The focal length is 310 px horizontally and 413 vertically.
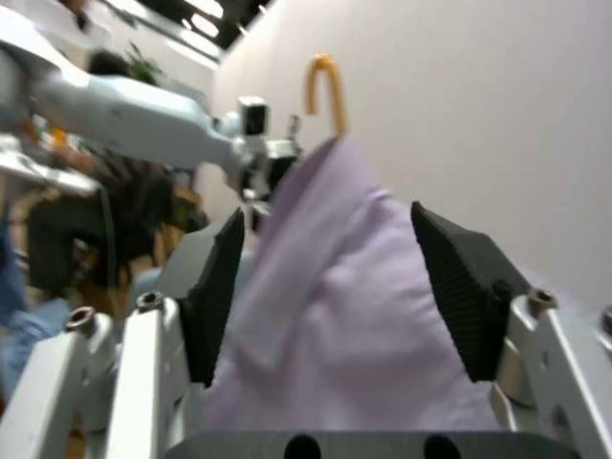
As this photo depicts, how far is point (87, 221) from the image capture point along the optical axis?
1.600 meters

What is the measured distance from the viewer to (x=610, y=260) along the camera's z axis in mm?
534

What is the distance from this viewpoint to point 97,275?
1.827m

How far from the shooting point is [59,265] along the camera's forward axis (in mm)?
1508

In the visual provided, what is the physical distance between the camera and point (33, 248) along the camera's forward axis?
1.462 meters

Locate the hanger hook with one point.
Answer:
[337,98]

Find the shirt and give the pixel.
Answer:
(334, 316)
